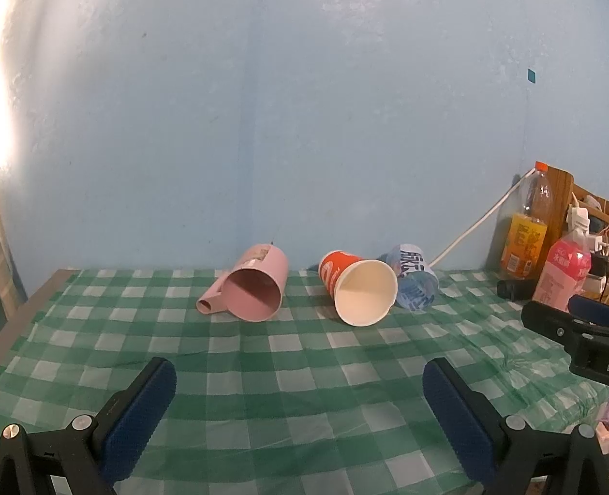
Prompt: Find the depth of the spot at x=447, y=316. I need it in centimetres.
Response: Looks like 40.7 centimetres.

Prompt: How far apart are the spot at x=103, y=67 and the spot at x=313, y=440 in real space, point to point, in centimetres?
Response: I'd say 57.0 centimetres.

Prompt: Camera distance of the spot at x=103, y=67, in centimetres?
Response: It's about 32.7 centimetres away.

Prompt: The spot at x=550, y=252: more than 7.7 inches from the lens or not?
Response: Yes.

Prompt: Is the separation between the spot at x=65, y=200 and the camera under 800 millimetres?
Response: Yes.

